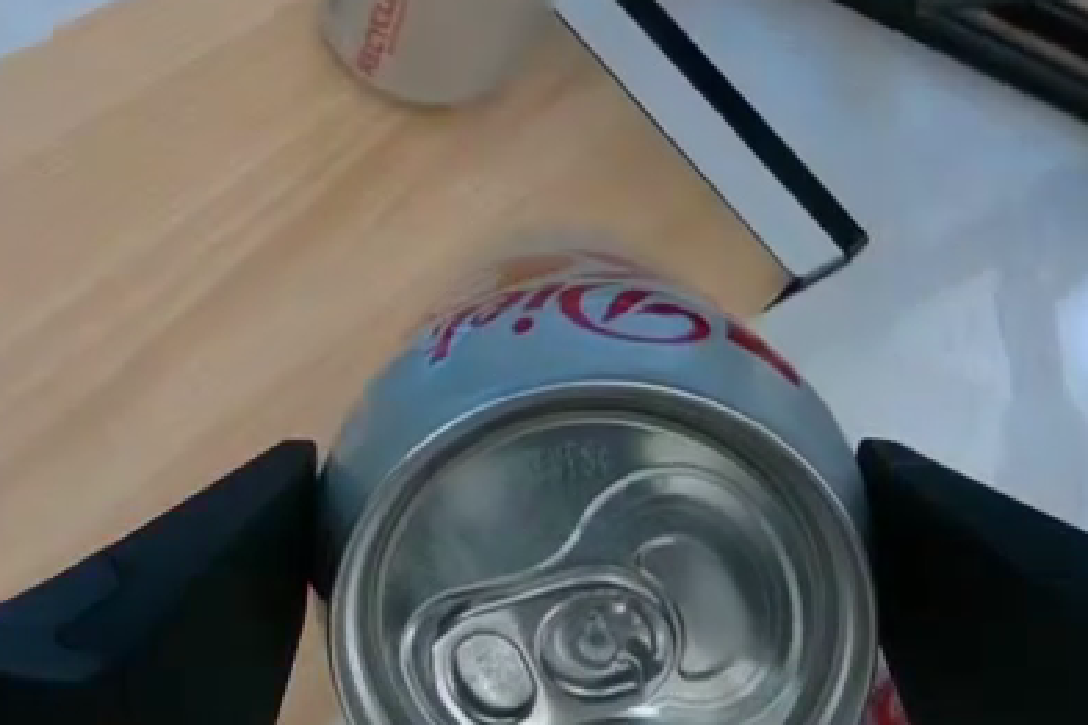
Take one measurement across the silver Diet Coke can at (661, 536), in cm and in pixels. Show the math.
True size ≈ 5.4 cm
Edges: (325, 536), (859, 536)
Size in the image = 859 − 325 = 534 px
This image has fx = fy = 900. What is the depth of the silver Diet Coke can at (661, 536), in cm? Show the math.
Depth = focal length × true size / size in the image = 900 × 5.4 / 534 = 9.1 cm
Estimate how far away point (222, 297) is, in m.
0.24
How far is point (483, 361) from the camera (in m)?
0.10
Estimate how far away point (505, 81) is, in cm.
28.4
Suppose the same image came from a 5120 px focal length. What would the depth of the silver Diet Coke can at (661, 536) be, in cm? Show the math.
Depth = focal length × true size / size in the image = 5120 × 5.4 / 534 = 51.8 cm
